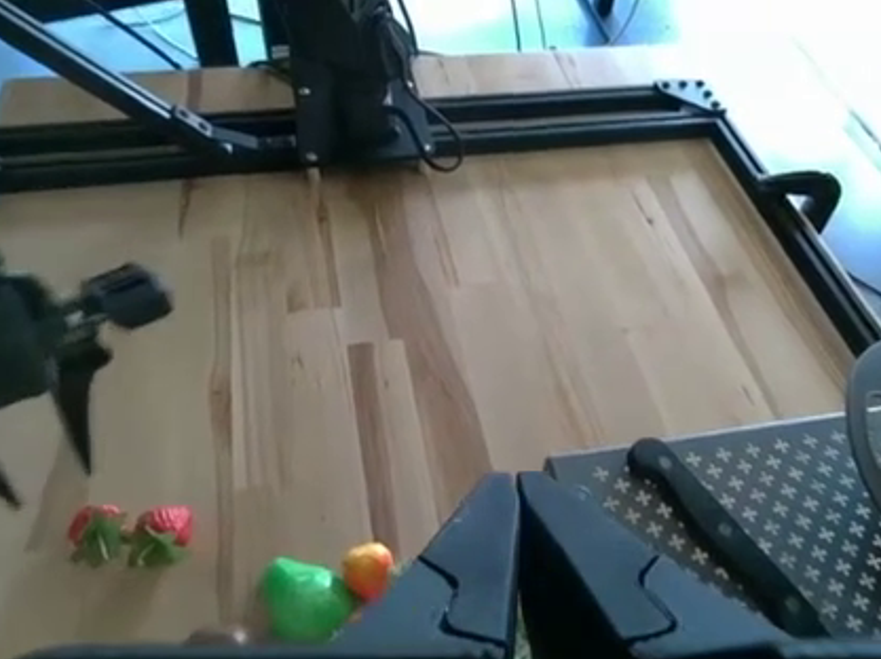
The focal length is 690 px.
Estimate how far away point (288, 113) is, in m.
0.68
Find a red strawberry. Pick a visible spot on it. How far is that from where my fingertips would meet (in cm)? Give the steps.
Where the fingertips would meet: pixel (526, 493), depth ~ 10.9 cm
Red strawberry: pixel (161, 535), depth ~ 40.6 cm
Forward = object depth - fingertip depth = 40.6 - 10.9 = 29.7 cm
Right of the fingertips ~ -18.9 cm
Down from the fingertips ~ 7.6 cm
Distance = sqrt(forward**2 + right**2 + down**2) = sqrt(29.7**2 + (-18.9)**2 + 7.6**2) = 36.0 cm
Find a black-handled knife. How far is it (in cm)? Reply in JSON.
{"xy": [653, 461], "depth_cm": 31.9}
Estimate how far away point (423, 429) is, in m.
0.49
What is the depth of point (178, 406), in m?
0.49
